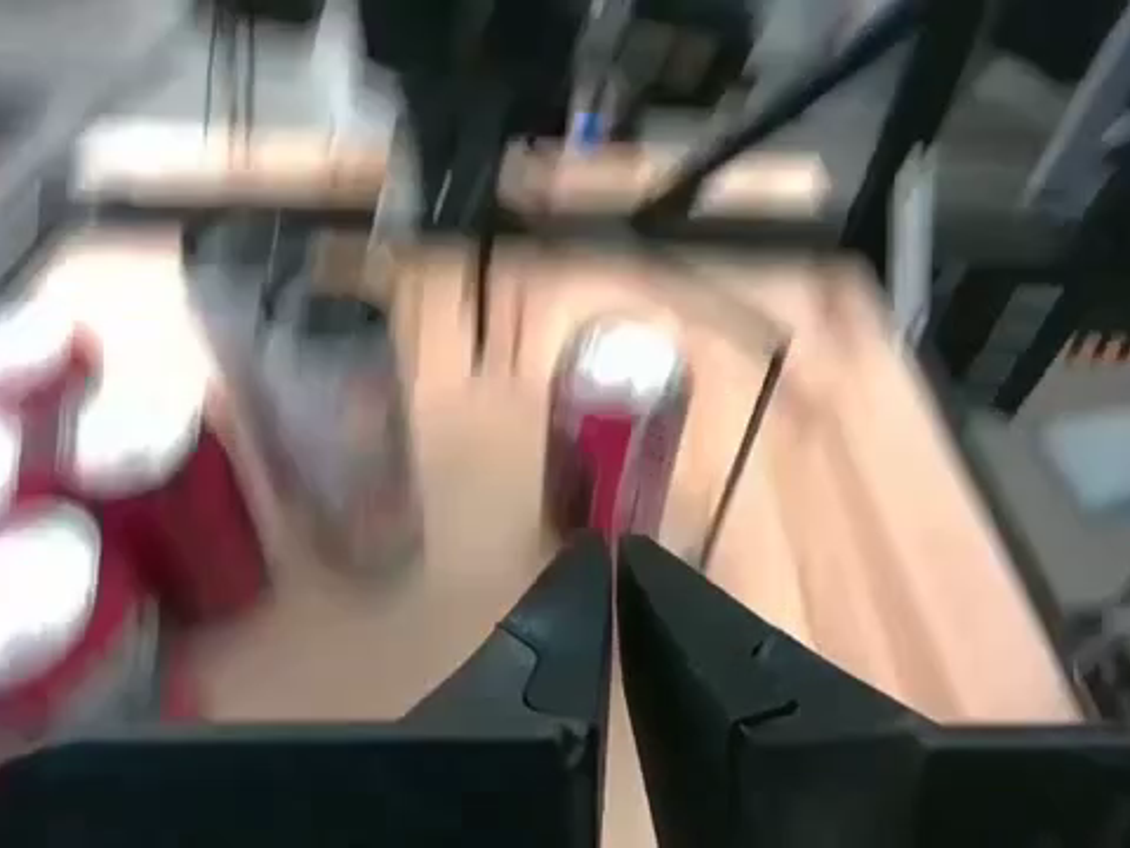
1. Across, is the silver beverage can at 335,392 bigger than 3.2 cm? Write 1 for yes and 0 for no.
1
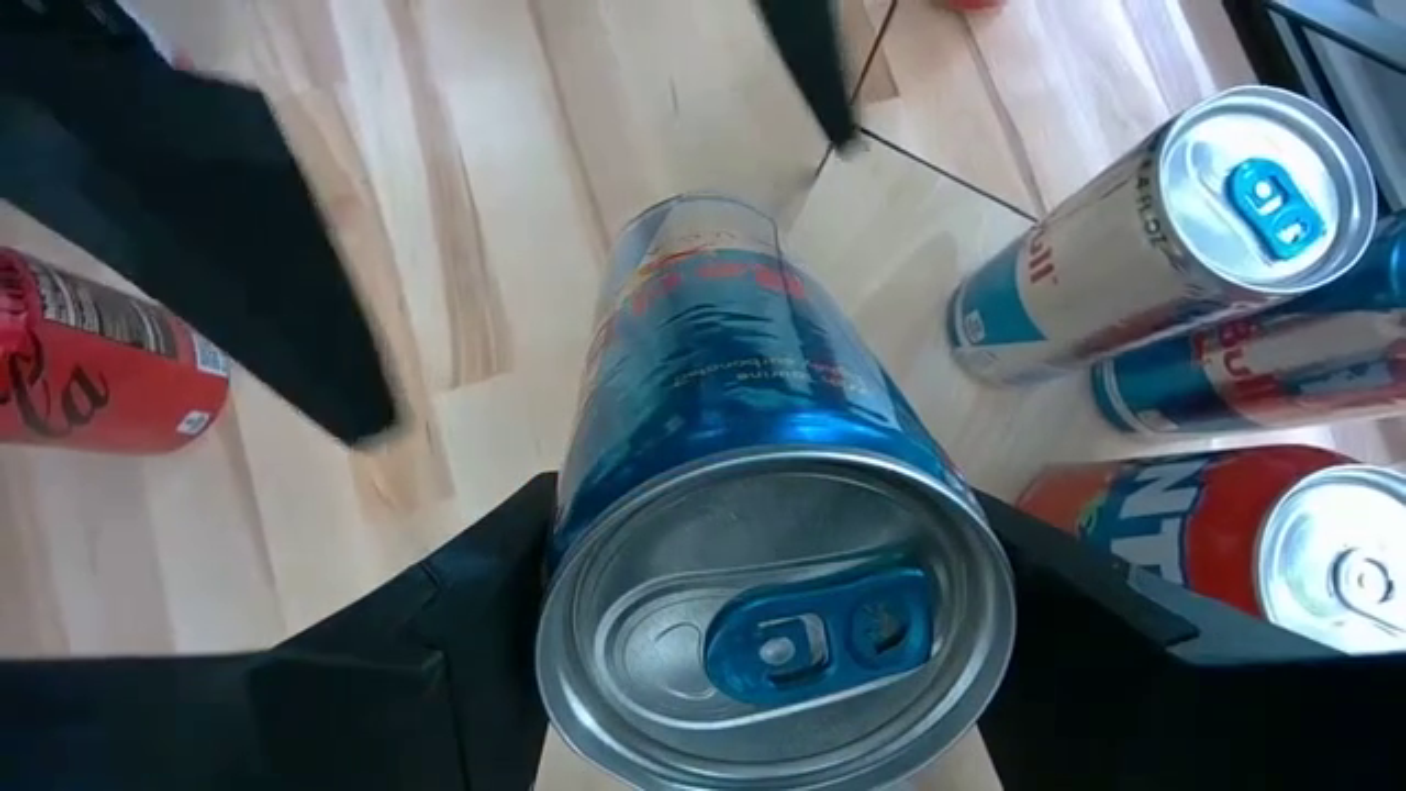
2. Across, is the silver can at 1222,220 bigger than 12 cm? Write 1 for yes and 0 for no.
0
